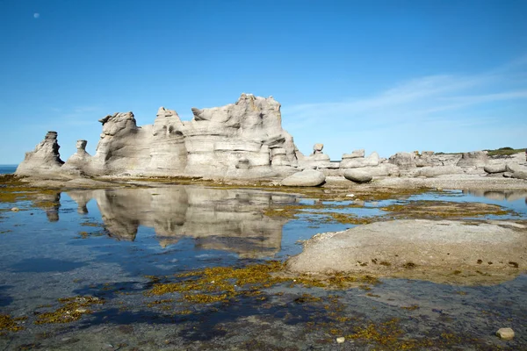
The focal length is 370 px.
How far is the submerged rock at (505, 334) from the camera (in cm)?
507.0
